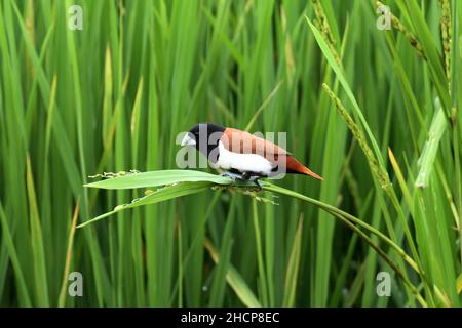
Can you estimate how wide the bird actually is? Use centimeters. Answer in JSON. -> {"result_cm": 3.8}
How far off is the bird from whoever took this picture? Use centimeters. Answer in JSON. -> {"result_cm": 88.4}
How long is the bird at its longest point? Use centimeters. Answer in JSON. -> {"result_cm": 11.2}
